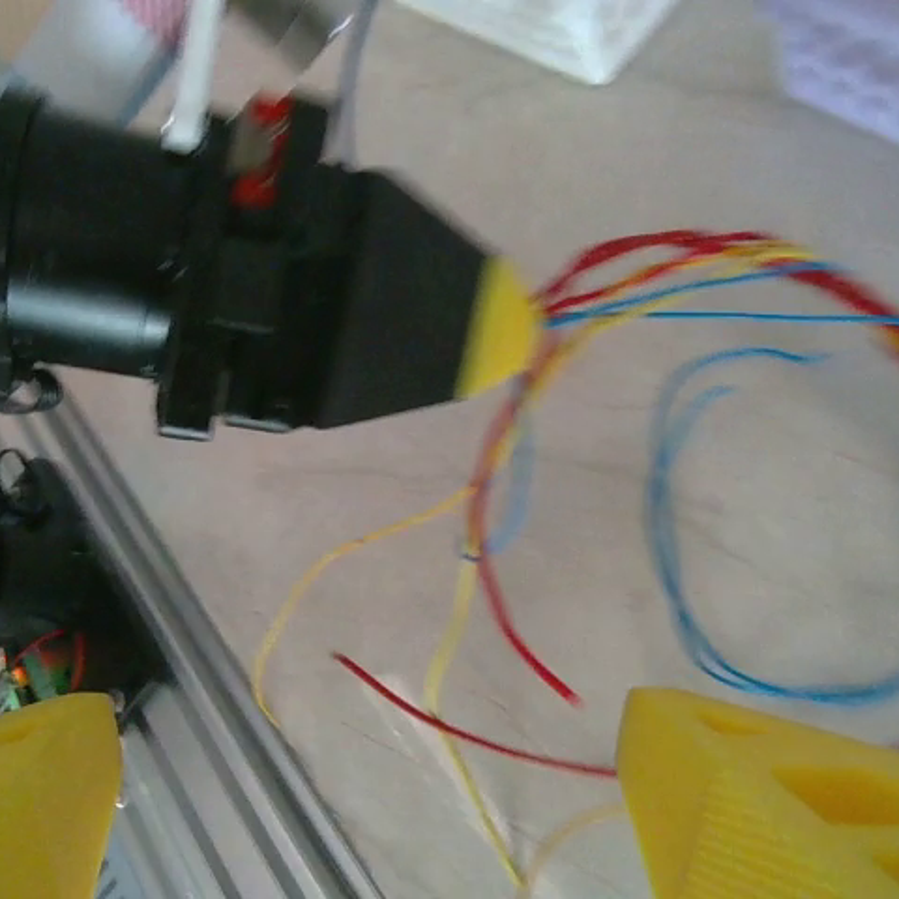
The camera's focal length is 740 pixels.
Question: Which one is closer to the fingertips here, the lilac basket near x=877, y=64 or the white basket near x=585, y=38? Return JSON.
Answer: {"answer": "lilac basket"}

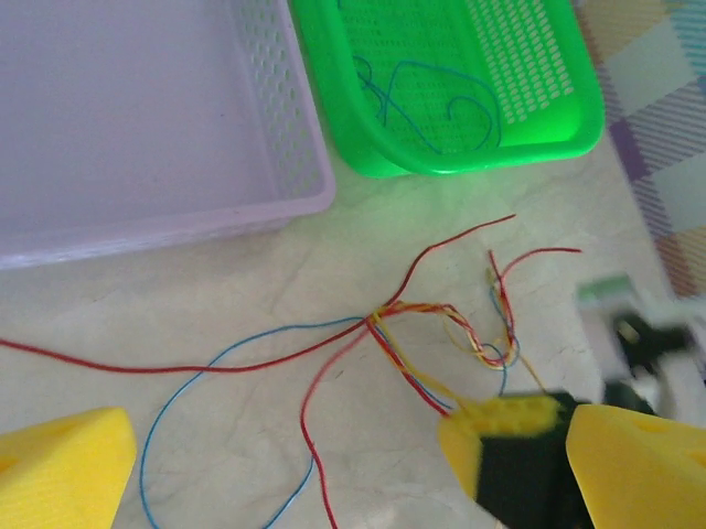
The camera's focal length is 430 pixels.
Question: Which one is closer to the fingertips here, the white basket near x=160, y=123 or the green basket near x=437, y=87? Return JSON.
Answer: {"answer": "white basket"}

